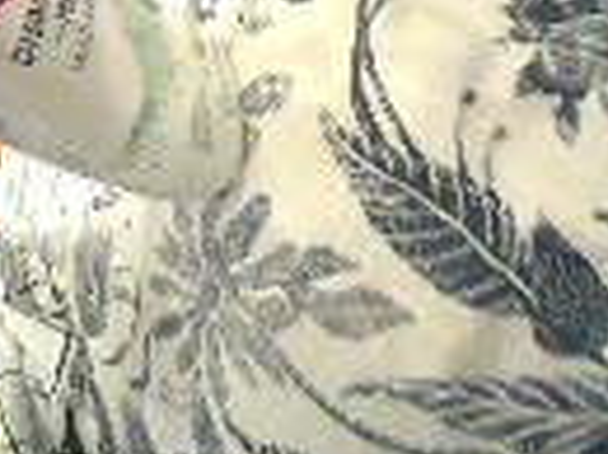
Operator: Which is farther from the spot the photo was taken from, point (x=493, y=227) or point (x=184, y=39)?
Options: point (x=493, y=227) | point (x=184, y=39)
Robot: point (x=184, y=39)
Operator: How far is point (x=250, y=7) from where the picture was taken?
Options: 0.14 meters | 0.09 meters
Robot: 0.14 meters
Operator: For this image, is point (x=306, y=156) less than 0.06 meters away from the camera?
Options: Yes | No
Robot: No
